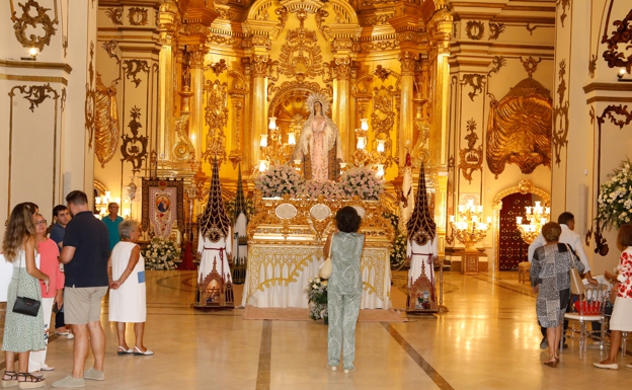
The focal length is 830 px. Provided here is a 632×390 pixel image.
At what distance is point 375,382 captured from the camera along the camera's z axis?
845 cm

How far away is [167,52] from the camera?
75.7ft

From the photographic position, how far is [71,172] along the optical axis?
1370 cm

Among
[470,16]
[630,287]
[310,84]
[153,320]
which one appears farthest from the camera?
[310,84]

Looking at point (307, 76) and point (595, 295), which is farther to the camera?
point (307, 76)

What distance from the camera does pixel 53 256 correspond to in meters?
8.13

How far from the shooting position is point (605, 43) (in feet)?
43.2

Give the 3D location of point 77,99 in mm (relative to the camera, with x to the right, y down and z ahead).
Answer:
(-3960, -1581, 13719)

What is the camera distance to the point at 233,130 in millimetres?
26969

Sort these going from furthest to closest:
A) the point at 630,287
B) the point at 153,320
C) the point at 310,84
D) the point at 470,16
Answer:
the point at 310,84
the point at 470,16
the point at 153,320
the point at 630,287

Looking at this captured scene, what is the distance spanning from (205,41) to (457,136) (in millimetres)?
8556

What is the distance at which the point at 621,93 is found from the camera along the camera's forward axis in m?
13.3

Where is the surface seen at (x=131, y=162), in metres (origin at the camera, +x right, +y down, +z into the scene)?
(-4.95, -0.87, 22.14)

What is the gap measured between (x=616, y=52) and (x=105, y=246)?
8.90m

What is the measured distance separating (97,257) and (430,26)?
1778 centimetres

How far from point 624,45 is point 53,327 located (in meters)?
9.72

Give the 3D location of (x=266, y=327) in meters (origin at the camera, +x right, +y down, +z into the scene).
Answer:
(-0.70, 1.90, 11.84)

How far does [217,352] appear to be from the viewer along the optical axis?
9914mm

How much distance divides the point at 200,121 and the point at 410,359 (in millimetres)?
16767

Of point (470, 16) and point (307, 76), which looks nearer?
point (470, 16)

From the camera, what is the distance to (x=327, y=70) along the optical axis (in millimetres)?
27188

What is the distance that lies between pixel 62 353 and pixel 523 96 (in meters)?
15.9
